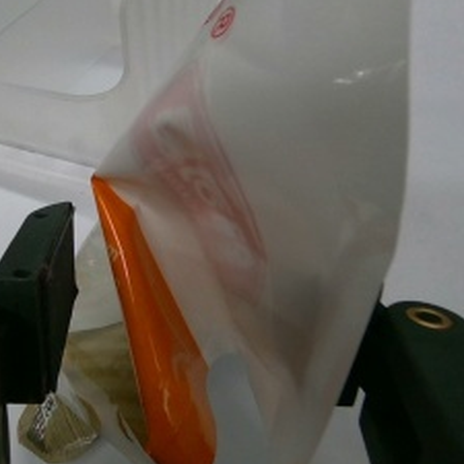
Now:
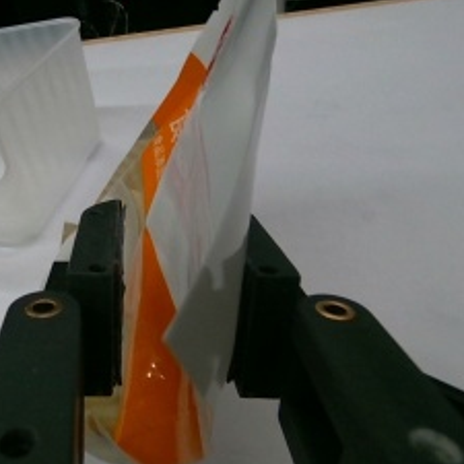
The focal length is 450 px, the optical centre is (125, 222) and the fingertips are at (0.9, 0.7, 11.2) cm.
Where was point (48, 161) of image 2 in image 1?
[168, 74]
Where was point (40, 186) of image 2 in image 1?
[154, 105]
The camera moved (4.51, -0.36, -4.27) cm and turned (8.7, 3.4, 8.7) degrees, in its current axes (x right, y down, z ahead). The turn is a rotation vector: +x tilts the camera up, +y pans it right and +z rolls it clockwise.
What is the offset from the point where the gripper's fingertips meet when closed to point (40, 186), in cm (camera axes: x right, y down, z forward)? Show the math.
In image 1: (154, 105)
Lens distortion: small
Without the rotation = (154, 105) rotated by (-8.7, -3.4, -8.7) degrees = (114, 175)
Parallax in x = 114 − 40 = 74 px
Pixels from centre = 114 − 125 = -11 px
Depth = (focal length × move right − pixels from centre × move ahead) / parallax = (450 × 4.51 − (-11) × (-4.27)) / 74 = (2029.5 − 46.97) / 74 = 1982.53 / 74 = 26.8 cm
Right of the camera = (x − centre x) × depth / focal length = (40 − 125) × 26.8 / 450 = -5.1 cm
Down from the camera = (y − centre y) × depth / focal length = (186 − 222) × 26.8 / 450 = -2.1 cm
Offset = (right, down, depth) − fingertips = (-5.1, -2.1, 26.8) − (0.9, 0.7, 11.2) = (-6.0, -2.8, 15.6) cm
Between the fingers? no
